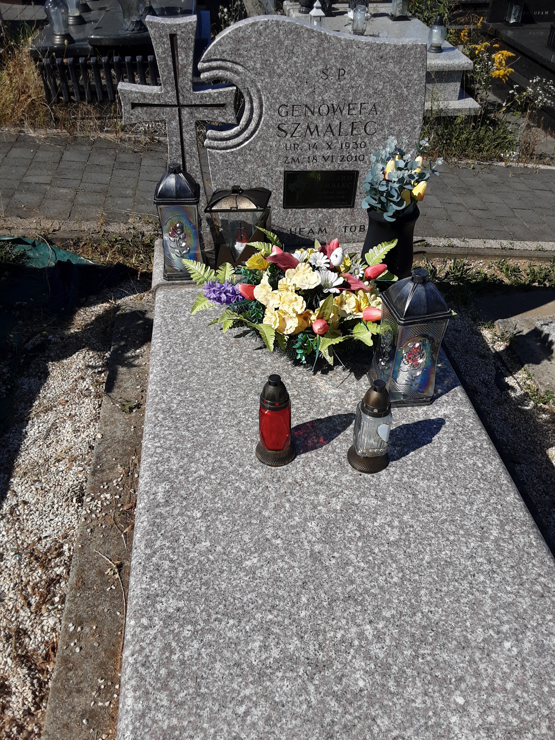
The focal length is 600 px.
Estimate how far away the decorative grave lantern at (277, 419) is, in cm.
129.3
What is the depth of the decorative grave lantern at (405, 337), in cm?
145.2
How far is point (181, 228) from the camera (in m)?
1.80
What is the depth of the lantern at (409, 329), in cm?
145.2
